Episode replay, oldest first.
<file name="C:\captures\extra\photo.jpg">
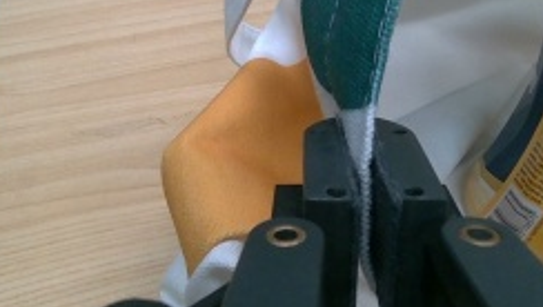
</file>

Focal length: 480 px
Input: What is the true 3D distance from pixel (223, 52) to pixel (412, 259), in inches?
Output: 9.2 inches
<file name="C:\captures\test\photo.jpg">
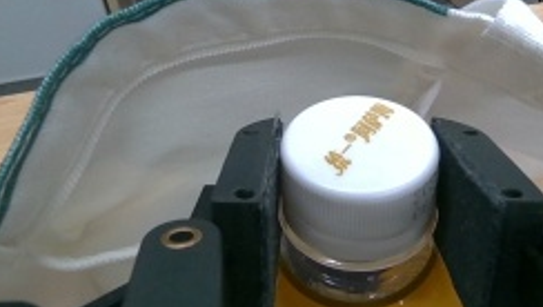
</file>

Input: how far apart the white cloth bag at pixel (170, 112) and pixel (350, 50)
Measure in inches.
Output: 2.4 inches
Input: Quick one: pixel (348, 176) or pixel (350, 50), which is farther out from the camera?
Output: pixel (350, 50)
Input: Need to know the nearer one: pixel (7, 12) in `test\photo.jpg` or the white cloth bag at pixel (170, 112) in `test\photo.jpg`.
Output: the white cloth bag at pixel (170, 112) in `test\photo.jpg`
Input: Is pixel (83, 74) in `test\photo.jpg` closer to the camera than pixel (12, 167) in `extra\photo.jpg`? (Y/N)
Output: Y
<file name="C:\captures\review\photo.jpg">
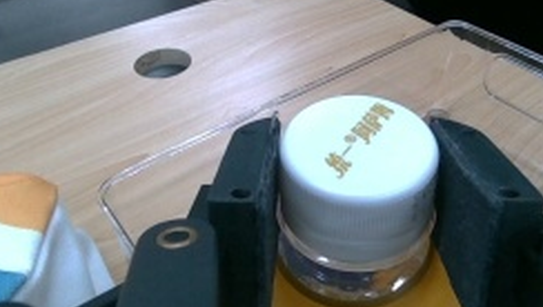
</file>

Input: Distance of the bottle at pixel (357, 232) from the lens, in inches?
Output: 3.1 inches
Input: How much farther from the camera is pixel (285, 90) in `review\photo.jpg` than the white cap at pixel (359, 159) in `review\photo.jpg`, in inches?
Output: 12.6 inches
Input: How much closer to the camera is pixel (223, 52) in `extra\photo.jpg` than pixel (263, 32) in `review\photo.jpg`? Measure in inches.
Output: 7.1 inches
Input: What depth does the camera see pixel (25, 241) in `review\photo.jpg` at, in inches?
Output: 7.2 inches
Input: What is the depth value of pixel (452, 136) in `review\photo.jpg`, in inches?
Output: 3.5 inches
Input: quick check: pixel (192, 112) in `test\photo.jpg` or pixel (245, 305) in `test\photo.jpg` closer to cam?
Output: pixel (245, 305) in `test\photo.jpg`
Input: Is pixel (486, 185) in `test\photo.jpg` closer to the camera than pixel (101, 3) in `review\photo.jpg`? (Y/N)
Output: Y
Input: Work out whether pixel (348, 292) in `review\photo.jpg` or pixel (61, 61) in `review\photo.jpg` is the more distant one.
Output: pixel (61, 61) in `review\photo.jpg`
